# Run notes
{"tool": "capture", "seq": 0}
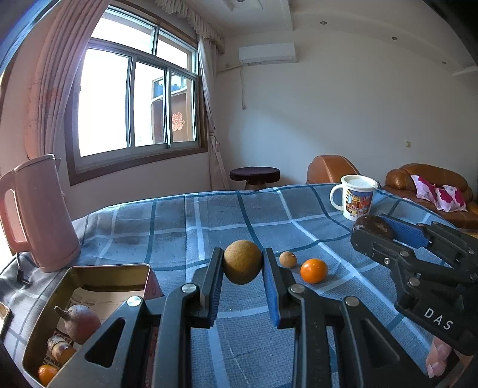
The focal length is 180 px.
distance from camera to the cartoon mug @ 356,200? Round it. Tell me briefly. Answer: It's roughly 15 inches from the lens.
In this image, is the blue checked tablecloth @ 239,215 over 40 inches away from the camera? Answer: no
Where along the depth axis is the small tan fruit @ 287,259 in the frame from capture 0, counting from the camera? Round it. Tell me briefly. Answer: Around 10 inches.
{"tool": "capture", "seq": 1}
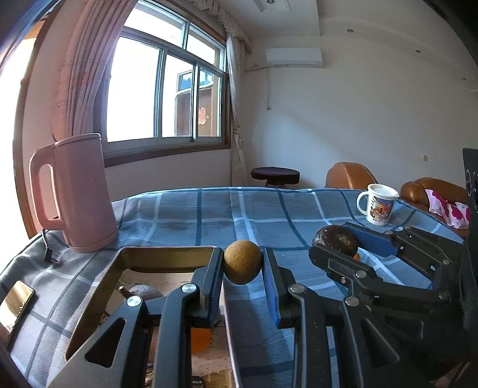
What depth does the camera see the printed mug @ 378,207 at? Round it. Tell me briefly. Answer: The depth is 15 inches.
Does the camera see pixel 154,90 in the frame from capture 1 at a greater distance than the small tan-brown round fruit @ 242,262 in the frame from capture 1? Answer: yes
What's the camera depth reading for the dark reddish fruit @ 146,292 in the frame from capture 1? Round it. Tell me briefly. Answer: 6 inches, roughly.
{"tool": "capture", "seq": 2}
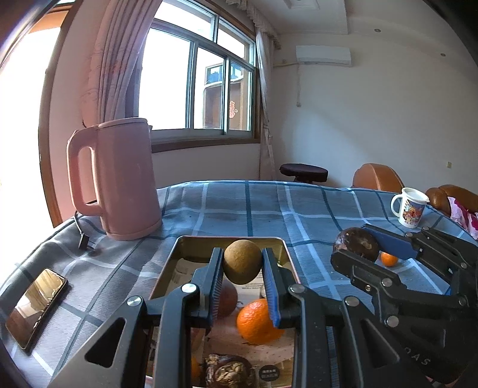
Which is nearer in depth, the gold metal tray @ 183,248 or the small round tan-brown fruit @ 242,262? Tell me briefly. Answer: The small round tan-brown fruit.
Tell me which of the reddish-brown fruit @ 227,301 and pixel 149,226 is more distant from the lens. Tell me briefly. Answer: Pixel 149,226 is further.
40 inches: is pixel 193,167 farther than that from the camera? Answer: yes
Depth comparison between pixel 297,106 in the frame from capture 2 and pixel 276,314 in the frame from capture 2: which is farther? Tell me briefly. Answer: Pixel 297,106 in the frame from capture 2, by depth.
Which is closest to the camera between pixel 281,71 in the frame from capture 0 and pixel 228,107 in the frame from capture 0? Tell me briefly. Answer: Closer: pixel 281,71 in the frame from capture 0
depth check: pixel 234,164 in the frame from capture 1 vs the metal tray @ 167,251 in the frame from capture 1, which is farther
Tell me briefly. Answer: pixel 234,164 in the frame from capture 1
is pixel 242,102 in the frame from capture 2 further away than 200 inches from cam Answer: no
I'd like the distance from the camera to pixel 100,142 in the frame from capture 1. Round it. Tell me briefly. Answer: 11 inches.
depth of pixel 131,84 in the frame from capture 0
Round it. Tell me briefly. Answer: It's roughly 42 inches from the lens.
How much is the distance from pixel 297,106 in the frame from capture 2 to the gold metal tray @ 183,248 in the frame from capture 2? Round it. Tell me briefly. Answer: Around 105 inches, point to point.
